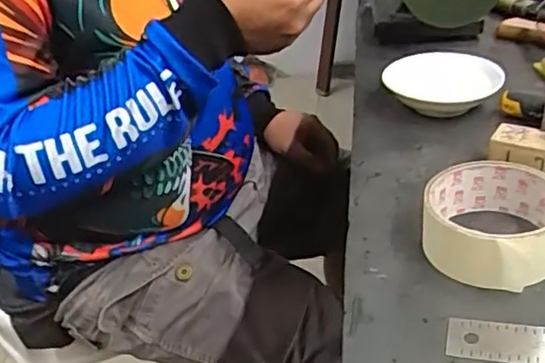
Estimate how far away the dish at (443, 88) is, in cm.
53.9
